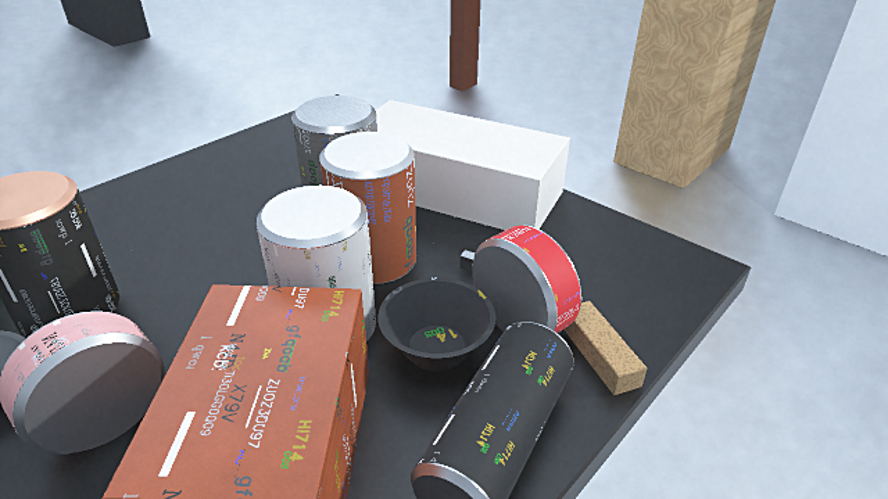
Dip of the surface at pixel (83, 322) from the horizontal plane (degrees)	18
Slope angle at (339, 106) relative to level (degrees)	0
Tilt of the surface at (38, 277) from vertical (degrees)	0
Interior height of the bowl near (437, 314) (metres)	0.030
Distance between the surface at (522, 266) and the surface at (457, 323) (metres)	0.080
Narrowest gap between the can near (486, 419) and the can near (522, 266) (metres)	0.011
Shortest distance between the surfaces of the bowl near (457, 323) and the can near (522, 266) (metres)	0.006
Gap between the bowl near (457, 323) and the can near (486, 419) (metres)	0.007
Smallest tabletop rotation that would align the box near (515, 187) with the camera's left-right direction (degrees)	26
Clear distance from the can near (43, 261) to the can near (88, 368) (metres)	0.077
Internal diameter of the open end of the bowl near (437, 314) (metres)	0.076
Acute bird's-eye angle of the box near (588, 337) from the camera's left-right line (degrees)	69
